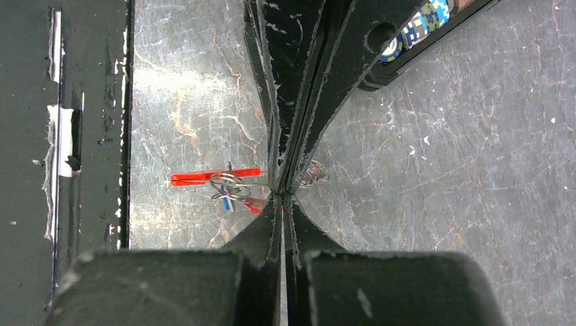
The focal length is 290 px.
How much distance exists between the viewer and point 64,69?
295 millimetres

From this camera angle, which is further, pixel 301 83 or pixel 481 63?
pixel 481 63

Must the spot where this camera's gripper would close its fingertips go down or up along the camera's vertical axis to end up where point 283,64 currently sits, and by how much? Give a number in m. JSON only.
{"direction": "up", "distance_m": 0.046}

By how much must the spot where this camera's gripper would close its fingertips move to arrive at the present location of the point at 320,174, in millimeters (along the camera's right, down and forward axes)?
(41, -5, 198)

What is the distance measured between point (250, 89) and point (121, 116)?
0.14 m

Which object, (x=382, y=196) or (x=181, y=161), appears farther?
(x=382, y=196)

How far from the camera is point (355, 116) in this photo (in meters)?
0.35

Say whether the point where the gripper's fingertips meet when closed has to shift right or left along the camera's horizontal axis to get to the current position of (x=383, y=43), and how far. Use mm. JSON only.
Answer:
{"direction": "right", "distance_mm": 29}

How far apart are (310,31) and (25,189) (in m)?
0.34

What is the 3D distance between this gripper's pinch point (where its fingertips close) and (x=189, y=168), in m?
0.20

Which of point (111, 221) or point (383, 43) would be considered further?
point (111, 221)

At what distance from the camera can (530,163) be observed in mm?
404

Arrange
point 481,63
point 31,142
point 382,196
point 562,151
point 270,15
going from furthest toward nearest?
point 562,151 → point 481,63 → point 382,196 → point 31,142 → point 270,15

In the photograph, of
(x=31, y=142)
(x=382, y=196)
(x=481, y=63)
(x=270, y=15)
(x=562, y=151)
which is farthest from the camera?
(x=562, y=151)

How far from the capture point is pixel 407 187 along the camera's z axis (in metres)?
0.37

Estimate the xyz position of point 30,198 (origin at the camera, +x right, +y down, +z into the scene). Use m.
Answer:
(-0.254, 0.034, 0.289)

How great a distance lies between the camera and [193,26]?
1.046 feet

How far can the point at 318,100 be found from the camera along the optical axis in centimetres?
9.8

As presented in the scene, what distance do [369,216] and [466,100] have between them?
7.99 inches

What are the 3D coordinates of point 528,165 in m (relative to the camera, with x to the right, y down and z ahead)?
(0.336, 0.002, 0.404)

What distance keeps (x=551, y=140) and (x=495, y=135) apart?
0.09 meters

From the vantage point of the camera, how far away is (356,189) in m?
0.36

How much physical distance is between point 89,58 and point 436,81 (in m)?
0.40

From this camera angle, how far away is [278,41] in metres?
0.08

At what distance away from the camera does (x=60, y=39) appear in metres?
0.29

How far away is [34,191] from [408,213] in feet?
1.36

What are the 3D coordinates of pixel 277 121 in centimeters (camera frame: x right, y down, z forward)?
(-0.3, -1.5, 10.4)
